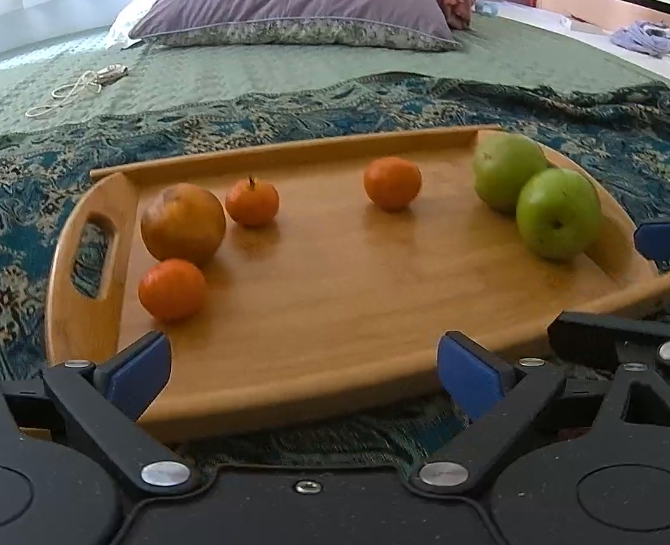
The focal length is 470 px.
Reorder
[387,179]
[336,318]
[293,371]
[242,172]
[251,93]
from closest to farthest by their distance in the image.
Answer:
[293,371] → [336,318] → [387,179] → [242,172] → [251,93]

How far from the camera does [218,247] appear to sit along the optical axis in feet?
0.89

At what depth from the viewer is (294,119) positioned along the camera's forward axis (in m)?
0.48

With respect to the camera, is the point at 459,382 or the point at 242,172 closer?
the point at 459,382

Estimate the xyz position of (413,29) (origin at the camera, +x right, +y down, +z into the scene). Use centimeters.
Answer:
(15.1, -44.7, 79.3)

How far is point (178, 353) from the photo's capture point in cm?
22.7

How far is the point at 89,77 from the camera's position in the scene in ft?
2.34

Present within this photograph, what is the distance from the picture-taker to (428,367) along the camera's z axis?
0.654ft

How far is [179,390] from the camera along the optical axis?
210mm

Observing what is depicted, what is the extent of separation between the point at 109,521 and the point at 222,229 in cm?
23.2

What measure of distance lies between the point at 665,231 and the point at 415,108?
40.4 cm

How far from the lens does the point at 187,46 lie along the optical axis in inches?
34.47

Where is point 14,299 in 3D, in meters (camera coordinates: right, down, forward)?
(-0.201, 0.022, 0.250)

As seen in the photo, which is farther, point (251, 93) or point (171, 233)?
point (251, 93)

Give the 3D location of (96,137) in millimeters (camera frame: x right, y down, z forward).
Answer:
(-263, -145, 460)

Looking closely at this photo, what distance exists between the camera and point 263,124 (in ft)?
1.50

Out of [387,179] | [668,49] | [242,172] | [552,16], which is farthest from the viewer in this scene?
[552,16]

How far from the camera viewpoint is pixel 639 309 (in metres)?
0.23

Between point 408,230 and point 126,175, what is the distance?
0.743 ft

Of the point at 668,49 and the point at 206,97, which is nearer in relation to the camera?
the point at 206,97

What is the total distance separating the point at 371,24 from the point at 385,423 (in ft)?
2.60

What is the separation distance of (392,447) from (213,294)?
0.13 metres

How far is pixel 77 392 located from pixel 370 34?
0.87 m
